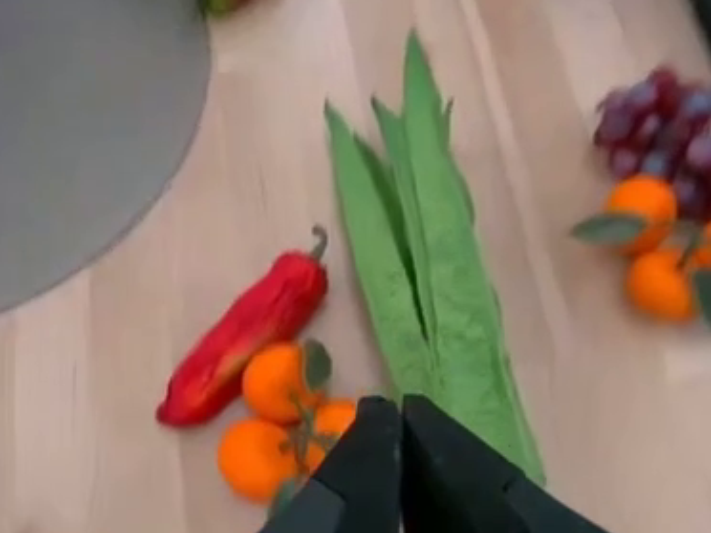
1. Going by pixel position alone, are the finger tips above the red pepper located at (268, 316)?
No.
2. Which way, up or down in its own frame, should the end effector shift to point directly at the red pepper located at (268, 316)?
The gripper should go down.
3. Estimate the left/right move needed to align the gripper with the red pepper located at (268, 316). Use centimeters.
Approximately 4.0 cm left.
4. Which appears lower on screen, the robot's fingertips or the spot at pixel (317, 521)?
In the image, the spot at pixel (317, 521) appears lower than the robot's fingertips.
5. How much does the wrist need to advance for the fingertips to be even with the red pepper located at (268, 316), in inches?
8.6 in ahead.
